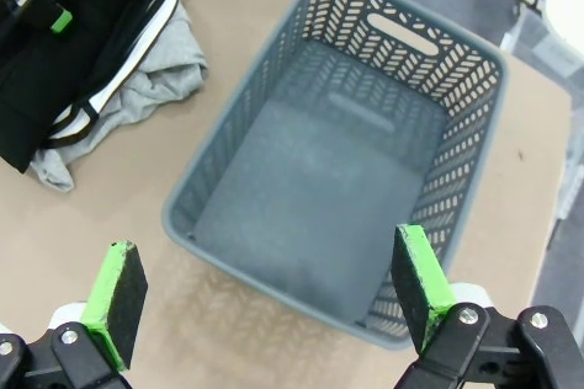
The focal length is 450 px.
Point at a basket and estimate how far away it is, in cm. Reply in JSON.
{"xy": [352, 134], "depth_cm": 49.8}
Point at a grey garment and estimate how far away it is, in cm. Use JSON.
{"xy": [171, 70], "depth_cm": 46.8}
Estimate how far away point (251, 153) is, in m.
0.48
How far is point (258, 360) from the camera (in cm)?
40.6
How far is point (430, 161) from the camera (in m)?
0.50
